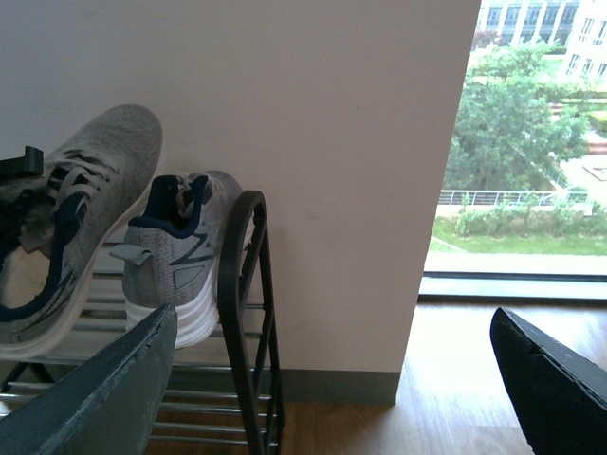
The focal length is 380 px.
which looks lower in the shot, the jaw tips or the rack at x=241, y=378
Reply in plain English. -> In the shot, the rack at x=241, y=378 appears lower than the jaw tips.
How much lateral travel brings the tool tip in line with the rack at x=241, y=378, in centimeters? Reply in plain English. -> The lateral move that lines the hand up with the rack at x=241, y=378 is 6.4 centimeters to the left.
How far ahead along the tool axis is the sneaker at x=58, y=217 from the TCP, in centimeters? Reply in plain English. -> The approach depth from the fingertips to the sneaker at x=58, y=217 is about 17.4 centimeters.
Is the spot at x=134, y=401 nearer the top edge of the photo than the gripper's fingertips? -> No.
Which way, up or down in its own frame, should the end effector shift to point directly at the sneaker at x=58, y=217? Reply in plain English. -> To aim directly at the sneaker at x=58, y=217, the end effector must shift, in its own frame, down.
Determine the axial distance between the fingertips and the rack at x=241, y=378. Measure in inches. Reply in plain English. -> The forward distance from the fingertips along the approach axis to the rack at x=241, y=378 is 5.8 inches.
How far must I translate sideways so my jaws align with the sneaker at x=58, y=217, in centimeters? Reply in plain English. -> The sideways correction needed to align the end effector with the sneaker at x=58, y=217 is 19.4 centimeters to the left.
